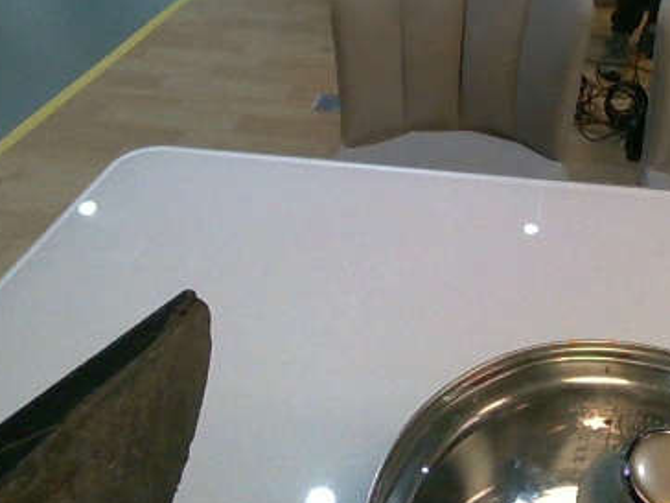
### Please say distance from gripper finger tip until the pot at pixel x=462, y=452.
About 11.2 inches.

